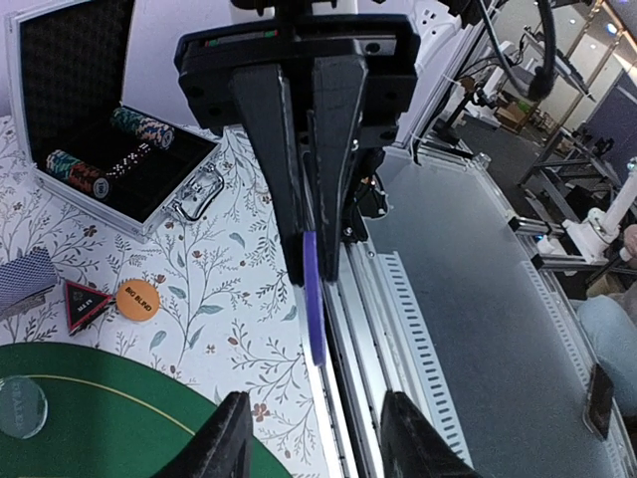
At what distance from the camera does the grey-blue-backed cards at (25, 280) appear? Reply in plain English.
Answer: The camera is 264 millimetres from the grey-blue-backed cards at (25, 280).
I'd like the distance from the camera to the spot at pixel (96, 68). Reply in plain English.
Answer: Around 384 millimetres.
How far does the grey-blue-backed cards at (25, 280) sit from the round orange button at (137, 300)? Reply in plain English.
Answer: I get 132 millimetres.
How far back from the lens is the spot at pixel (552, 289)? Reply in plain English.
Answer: I'd estimate 606 millimetres.
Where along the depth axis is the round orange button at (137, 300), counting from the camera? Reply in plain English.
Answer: About 316 millimetres.
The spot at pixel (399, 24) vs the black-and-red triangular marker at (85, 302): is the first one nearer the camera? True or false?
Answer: True
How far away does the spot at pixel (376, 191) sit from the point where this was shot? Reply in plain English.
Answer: I'd say 586 millimetres.
